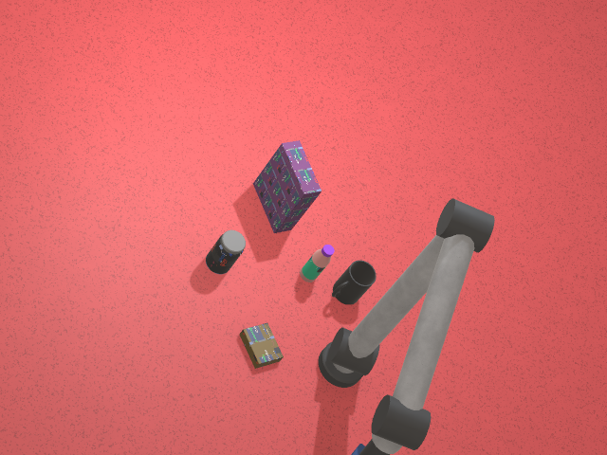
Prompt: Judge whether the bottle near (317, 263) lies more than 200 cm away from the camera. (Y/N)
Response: Y

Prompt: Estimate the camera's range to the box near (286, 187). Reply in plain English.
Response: Close to 440 cm.

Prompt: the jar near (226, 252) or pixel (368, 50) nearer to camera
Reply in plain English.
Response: The jar near (226, 252), I think.

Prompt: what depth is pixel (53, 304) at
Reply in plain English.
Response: Roughly 413 cm from the viewpoint.

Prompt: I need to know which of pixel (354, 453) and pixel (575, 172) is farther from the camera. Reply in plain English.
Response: Pixel (575, 172) is the more distant one.

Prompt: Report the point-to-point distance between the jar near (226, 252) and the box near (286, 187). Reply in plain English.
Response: 25 cm or so.

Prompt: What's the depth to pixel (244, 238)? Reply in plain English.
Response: 430 cm or so.

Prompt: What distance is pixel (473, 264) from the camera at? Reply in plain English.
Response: Its depth is about 470 cm.

